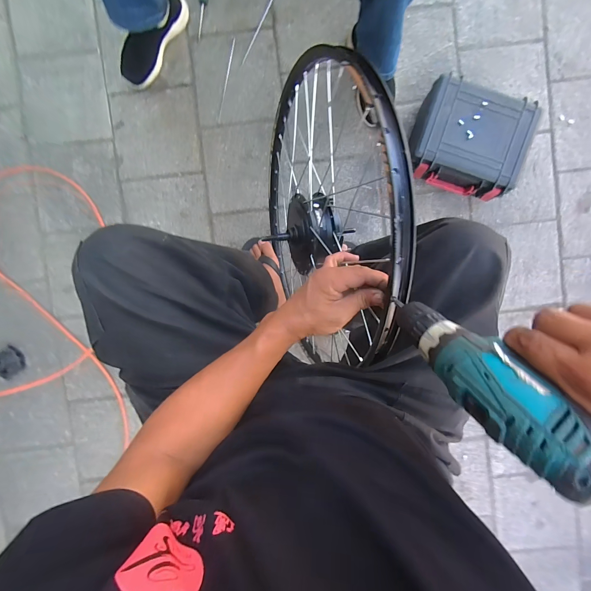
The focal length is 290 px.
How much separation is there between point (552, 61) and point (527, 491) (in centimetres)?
127.3

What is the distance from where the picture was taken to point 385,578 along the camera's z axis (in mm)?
157

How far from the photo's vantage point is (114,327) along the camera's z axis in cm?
37.4

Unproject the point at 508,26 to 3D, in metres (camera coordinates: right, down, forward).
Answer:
(0.618, -0.779, 0.843)

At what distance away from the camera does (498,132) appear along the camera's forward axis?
699mm

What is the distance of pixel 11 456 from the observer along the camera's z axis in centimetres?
86.1

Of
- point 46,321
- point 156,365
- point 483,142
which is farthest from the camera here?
point 46,321

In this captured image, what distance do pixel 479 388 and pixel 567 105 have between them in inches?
42.84

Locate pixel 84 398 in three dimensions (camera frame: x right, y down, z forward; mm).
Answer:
(-584, 285, 804)

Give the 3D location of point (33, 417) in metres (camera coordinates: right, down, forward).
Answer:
(-0.752, 0.349, 0.833)

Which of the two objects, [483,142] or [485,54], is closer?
[483,142]

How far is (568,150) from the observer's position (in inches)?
32.32

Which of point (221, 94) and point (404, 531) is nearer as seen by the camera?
point (404, 531)

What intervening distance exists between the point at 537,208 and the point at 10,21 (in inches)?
63.45

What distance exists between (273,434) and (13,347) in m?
0.876

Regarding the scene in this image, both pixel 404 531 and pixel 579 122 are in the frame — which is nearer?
pixel 404 531

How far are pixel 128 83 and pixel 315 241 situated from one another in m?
0.794

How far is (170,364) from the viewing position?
39.1 cm

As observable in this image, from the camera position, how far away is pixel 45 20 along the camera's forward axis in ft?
2.803

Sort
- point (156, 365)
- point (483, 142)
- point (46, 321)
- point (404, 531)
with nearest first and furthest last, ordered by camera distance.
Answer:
point (404, 531) < point (156, 365) < point (483, 142) < point (46, 321)

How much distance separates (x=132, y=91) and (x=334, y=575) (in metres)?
1.107

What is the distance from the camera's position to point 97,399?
815mm

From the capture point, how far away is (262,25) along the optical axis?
0.840m
